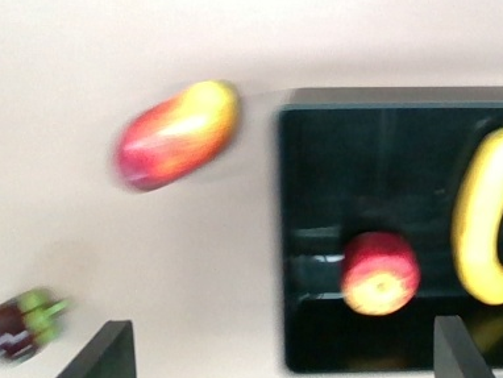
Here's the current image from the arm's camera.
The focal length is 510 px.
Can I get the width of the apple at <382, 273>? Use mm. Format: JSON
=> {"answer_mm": 71}
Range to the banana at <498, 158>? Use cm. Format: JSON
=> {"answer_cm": 46}
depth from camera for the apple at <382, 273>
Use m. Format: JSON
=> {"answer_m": 0.46}
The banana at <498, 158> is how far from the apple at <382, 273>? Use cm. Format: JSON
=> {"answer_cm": 15}
